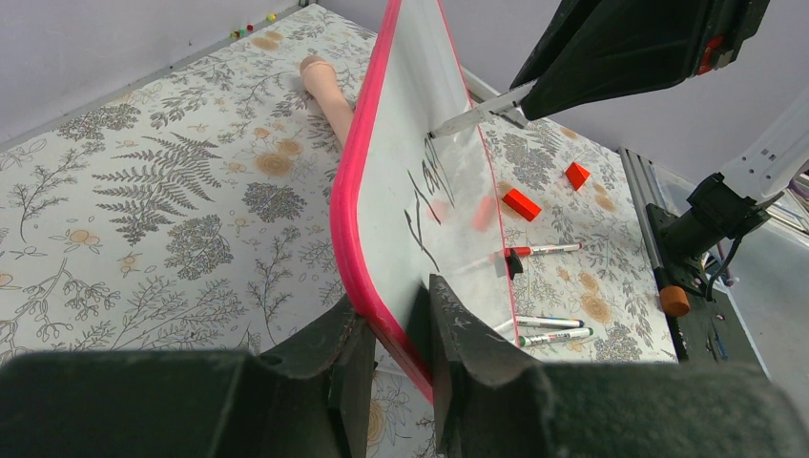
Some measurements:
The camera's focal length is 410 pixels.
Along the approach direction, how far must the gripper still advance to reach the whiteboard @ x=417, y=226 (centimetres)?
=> That'd be 2.2 centimetres.
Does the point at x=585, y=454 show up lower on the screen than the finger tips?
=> Yes.
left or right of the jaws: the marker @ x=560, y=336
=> Right, that's it.
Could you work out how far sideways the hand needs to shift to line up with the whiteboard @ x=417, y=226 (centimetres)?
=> It comes to 0.6 centimetres to the right.
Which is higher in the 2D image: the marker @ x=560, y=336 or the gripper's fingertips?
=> In the 2D image, the gripper's fingertips appear higher than the marker @ x=560, y=336.
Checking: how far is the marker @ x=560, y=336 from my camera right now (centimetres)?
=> Its depth is about 42.7 centimetres.
